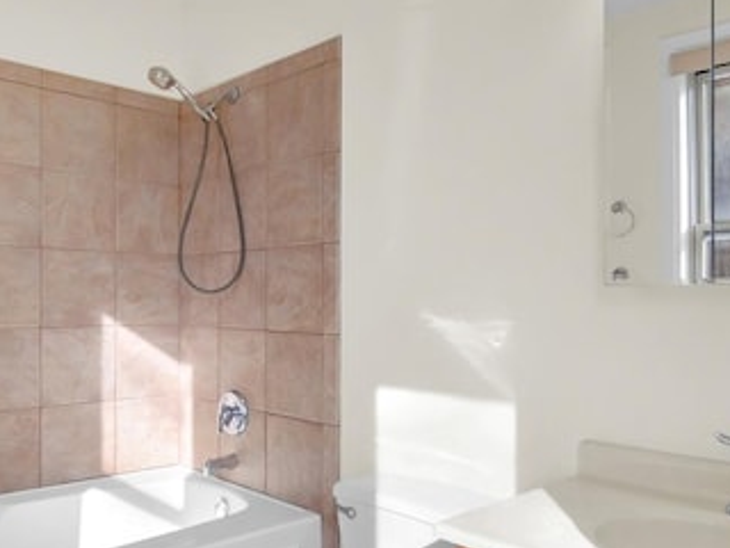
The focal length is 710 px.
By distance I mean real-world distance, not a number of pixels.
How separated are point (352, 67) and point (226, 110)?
2.09 feet

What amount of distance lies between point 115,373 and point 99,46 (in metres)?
1.22

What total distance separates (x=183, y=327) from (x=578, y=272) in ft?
5.38

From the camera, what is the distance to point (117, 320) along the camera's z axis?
260cm

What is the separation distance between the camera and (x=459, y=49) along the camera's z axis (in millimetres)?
1938

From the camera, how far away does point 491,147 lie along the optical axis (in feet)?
6.09

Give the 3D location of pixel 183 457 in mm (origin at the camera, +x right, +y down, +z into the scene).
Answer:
(-729, 736, 2766)

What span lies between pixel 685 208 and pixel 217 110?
5.66 ft

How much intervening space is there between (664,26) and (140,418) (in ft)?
6.95

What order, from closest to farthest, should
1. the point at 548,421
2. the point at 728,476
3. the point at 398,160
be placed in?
the point at 728,476, the point at 548,421, the point at 398,160

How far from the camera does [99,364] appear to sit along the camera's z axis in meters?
2.54

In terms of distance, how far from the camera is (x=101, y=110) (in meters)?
2.59

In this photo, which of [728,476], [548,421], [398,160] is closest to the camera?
[728,476]

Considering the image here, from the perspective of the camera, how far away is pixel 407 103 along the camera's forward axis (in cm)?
206

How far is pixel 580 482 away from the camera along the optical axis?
1608 mm

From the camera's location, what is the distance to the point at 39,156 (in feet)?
7.90

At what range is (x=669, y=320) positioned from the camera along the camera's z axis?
1.56 meters

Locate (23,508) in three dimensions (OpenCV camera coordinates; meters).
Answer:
(-1.12, 0.77, 2.21)

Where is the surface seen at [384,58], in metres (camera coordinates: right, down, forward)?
(0.05, -0.62, 2.12)

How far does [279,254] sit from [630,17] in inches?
49.4

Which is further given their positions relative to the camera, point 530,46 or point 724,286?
point 530,46

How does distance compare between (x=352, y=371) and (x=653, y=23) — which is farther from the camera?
(x=352, y=371)

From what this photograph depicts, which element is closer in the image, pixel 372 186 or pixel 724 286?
pixel 724 286
